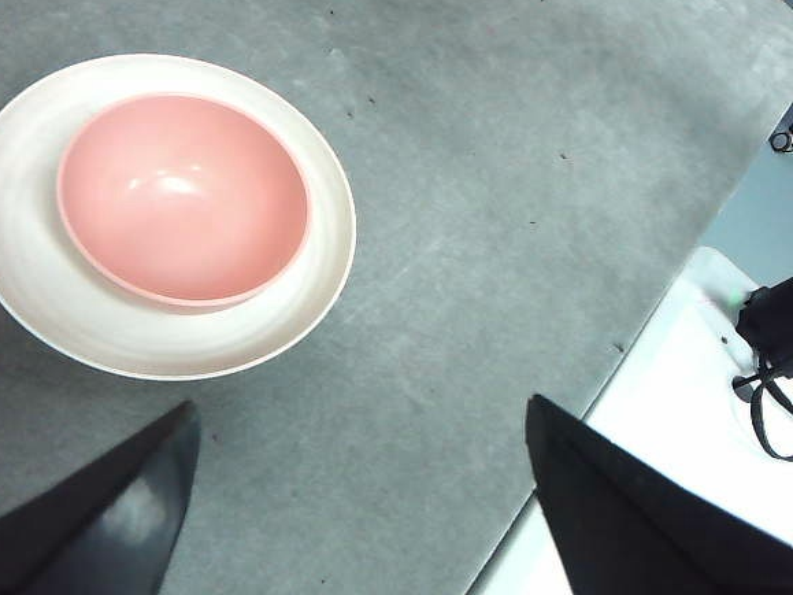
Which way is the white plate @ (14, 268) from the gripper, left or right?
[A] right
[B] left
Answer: [B]
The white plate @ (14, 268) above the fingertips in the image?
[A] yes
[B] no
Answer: [A]
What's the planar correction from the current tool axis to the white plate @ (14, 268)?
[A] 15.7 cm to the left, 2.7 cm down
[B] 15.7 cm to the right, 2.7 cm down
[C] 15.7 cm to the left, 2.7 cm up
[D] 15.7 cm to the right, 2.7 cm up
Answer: [A]
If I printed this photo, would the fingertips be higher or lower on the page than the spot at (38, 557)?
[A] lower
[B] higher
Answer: [B]
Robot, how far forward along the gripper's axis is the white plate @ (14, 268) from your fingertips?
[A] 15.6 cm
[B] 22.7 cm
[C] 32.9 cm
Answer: [A]
